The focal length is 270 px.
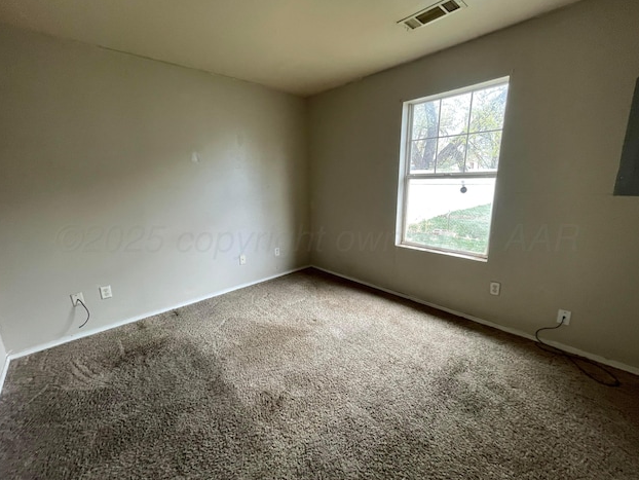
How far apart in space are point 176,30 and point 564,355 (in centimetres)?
373

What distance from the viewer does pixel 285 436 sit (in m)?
1.37

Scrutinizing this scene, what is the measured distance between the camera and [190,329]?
7.91ft

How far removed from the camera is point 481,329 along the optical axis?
2.36 meters

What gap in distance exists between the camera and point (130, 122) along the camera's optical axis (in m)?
2.37

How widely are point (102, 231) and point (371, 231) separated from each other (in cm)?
267

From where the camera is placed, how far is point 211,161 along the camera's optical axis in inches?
114

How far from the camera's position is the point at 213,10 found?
5.77 feet

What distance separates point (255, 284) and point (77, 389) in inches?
76.1

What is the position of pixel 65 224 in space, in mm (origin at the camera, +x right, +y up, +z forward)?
(-2047, 123, 2146)

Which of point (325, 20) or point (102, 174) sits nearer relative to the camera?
point (325, 20)

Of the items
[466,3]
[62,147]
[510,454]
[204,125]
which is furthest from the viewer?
[204,125]

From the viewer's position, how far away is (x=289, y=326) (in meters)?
2.45

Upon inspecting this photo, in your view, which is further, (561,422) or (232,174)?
(232,174)

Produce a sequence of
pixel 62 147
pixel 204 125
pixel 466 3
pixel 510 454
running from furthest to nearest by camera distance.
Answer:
pixel 204 125 → pixel 62 147 → pixel 466 3 → pixel 510 454

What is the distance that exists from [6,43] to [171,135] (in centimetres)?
109

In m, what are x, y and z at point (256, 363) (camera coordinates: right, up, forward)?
(-0.46, -0.90, 1.94)

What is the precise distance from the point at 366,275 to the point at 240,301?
1548 millimetres

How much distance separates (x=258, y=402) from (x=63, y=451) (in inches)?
37.1

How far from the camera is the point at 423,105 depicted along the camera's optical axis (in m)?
2.66

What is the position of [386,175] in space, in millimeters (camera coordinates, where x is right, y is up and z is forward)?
(741, 711, 2963)

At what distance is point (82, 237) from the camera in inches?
88.1

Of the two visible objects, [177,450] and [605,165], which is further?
[605,165]
